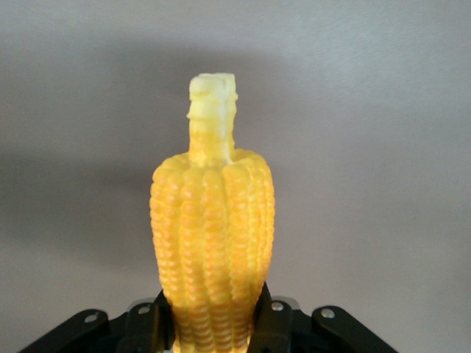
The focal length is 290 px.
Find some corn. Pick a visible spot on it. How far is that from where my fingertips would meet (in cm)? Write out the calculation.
Where the fingertips would meet: pixel (218, 281), depth ≈ 16.4 cm
Corn: pixel (213, 198), depth ≈ 9.7 cm
Ahead = object depth - fingertip depth = 9.7 - 16.4 = -6.7 cm
Right of the fingertips ≈ 0.3 cm
Down from the fingertips ≈ -5.2 cm
Total distance = √(ahead² + right² + down²) = √((-6.7)² + 0.3² + (-5.2)²) = 8.5 cm
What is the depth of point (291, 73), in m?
0.249
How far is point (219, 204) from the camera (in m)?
0.098
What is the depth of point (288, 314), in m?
0.111
